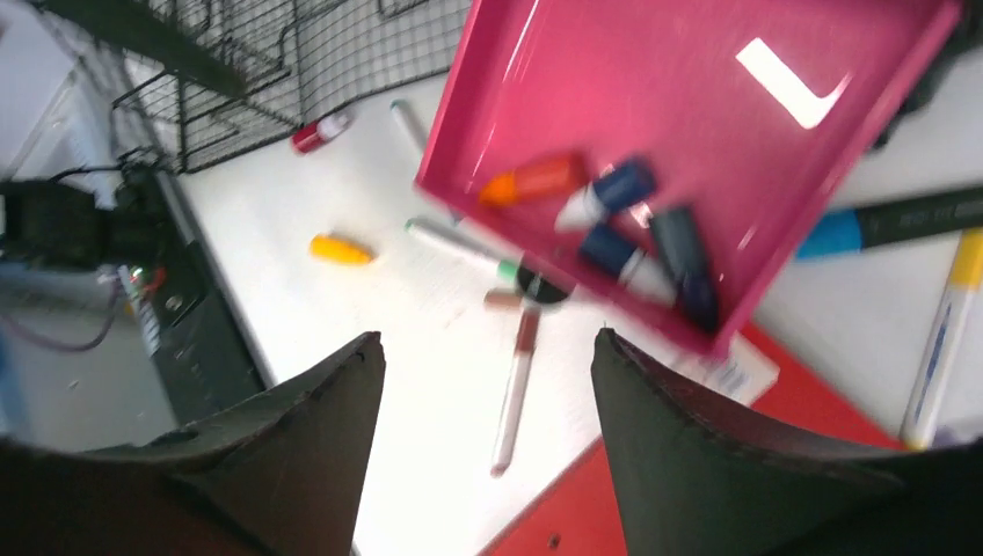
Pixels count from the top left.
Q1. What lateral offset do the fingertips have to make up to be aligned with the red notebook cover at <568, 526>?
1. 53 millimeters to the right 2. 53 millimeters to the left
A1. 1

Q2. Check the distance from my fingertips to the orange highlighter at <554, 176>.
1. 600 millimeters 2. 345 millimeters 3. 114 millimeters 4. 199 millimeters
A2. 3

